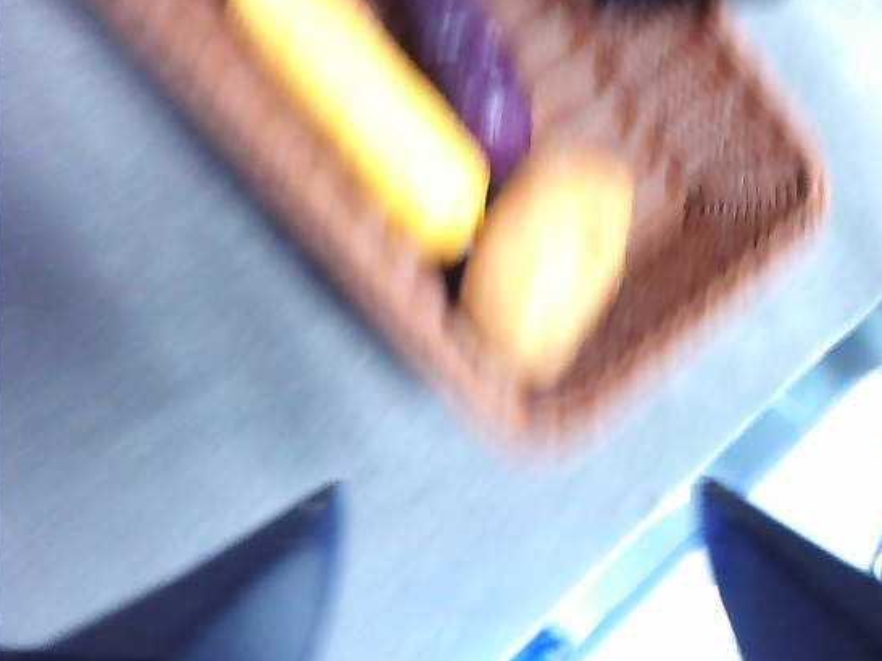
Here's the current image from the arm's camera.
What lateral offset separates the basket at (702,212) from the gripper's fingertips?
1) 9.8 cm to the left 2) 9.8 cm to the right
2)

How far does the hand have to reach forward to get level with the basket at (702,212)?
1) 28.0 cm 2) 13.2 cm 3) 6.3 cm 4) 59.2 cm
1)

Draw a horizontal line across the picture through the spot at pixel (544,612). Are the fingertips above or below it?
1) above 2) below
1)

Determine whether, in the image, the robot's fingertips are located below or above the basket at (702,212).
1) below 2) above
1)

